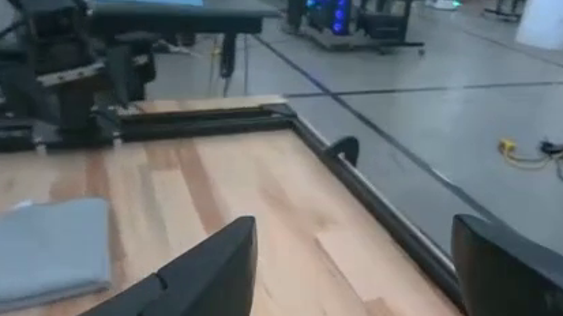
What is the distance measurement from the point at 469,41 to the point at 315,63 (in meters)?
2.476

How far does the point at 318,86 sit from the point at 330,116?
599 mm

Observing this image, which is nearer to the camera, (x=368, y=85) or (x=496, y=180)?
(x=496, y=180)

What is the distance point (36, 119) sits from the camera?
475mm

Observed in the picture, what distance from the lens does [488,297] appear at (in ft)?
0.279

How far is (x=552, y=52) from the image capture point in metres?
5.308

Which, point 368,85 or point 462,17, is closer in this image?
point 368,85

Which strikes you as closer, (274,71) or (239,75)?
(239,75)

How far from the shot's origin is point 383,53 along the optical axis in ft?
16.023

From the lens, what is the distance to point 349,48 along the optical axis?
4.833 m

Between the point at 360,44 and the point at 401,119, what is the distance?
1.697m

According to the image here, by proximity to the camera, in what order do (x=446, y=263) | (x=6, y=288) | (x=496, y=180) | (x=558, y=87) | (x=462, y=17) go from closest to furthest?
(x=6, y=288) → (x=446, y=263) → (x=496, y=180) → (x=558, y=87) → (x=462, y=17)

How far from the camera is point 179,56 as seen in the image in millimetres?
3879

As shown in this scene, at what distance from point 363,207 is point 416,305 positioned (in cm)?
18.5

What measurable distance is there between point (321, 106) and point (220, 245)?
11.007ft

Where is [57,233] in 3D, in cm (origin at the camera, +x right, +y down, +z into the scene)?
(-24.6, 8.3, 50.5)

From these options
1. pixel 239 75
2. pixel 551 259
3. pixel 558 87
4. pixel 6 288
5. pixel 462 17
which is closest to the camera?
pixel 551 259

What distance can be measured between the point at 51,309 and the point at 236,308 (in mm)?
420

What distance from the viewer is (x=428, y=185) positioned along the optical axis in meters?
2.489

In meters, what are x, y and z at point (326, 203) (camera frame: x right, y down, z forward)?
(0.066, 0.066, 0.636)

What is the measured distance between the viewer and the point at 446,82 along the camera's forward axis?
13.692ft

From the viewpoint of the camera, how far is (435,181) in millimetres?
2541

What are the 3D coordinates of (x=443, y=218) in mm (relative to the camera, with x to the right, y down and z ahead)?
(828, 309, 2205)
